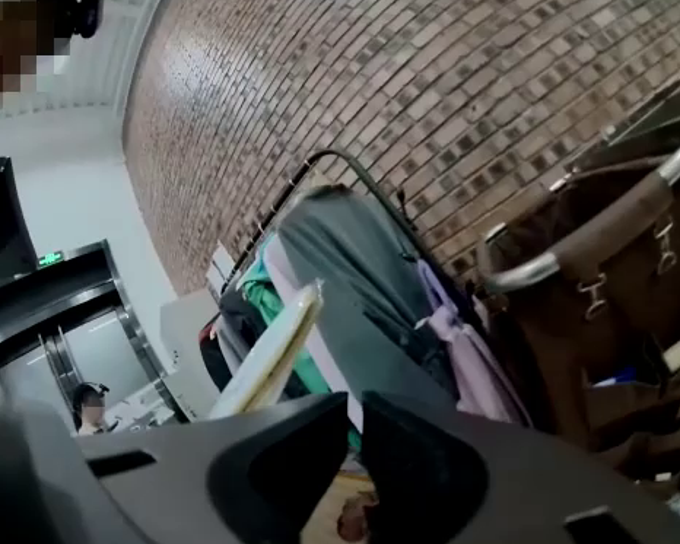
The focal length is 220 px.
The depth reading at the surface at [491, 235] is 0.490 m.
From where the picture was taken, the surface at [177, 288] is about 2.228 m away.
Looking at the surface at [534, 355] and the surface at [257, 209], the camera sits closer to the surface at [534, 355].
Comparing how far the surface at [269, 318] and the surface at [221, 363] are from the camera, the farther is the surface at [221, 363].
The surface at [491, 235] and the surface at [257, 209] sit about 1.030 m from each other.
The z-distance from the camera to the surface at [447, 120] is 0.545 m.
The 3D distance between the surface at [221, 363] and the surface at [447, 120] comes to 1.217 m.
